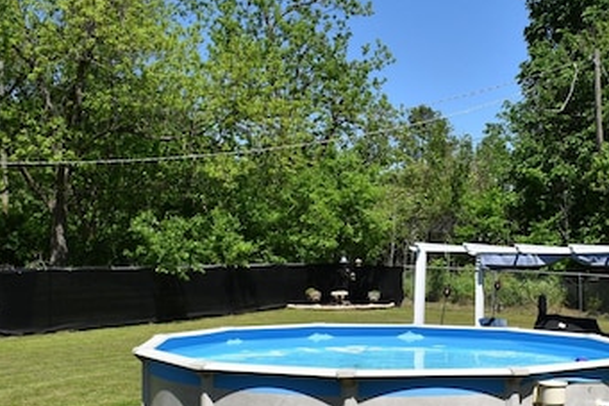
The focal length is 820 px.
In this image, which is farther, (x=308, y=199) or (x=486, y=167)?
(x=486, y=167)

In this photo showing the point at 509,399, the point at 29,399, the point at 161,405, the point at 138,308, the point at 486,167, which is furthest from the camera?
the point at 486,167

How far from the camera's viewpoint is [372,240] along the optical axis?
32.6 meters

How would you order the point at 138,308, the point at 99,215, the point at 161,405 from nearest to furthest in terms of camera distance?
the point at 161,405 → the point at 138,308 → the point at 99,215

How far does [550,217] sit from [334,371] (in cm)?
2676

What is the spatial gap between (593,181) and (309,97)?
638 inches

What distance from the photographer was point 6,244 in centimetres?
3116

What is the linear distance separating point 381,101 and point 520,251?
2895 centimetres

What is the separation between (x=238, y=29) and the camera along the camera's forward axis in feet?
130

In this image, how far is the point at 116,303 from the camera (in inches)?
908

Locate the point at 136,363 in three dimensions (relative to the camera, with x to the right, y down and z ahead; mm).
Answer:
(-3089, 3000, 15478)

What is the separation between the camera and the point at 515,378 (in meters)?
5.95

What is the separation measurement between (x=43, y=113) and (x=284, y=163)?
8007mm

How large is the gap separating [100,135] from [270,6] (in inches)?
663

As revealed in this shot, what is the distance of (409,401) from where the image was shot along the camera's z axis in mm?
5999

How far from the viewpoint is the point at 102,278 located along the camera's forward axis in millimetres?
22868

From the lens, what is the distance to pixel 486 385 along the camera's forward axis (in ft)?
19.6

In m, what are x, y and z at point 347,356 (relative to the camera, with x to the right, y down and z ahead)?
(0.59, 2.14, 11.25)

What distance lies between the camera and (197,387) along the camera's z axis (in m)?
6.69

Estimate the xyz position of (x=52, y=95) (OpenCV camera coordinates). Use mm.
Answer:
(-7814, -3307, 27248)

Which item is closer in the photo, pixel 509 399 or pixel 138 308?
pixel 509 399

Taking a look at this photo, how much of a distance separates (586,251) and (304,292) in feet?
60.4

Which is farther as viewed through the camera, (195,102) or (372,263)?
(372,263)
